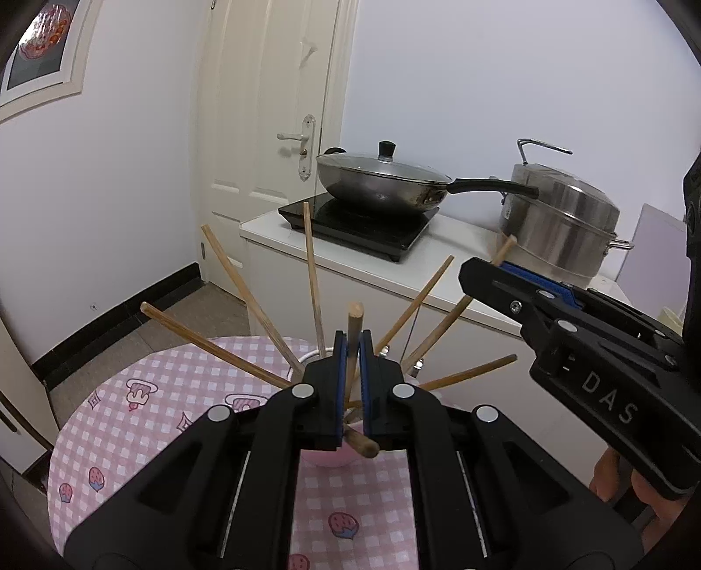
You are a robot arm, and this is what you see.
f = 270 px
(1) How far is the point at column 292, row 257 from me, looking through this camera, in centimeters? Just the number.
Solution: 50.2
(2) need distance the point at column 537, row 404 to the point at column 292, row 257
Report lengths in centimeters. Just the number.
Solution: 55.9
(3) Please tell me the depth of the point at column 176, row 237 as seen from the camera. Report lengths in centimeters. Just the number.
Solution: 139.4
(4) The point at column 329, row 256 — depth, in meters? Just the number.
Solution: 0.478
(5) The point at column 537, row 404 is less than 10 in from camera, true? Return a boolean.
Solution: false
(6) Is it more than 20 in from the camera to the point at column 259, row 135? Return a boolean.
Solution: true
